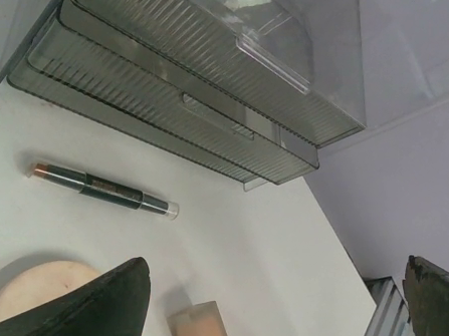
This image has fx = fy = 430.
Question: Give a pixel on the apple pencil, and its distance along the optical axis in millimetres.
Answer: I'd need a view that shows the apple pencil, and this one doesn't.

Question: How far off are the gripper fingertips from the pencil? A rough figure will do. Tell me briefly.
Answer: 227 millimeters in a straight line.

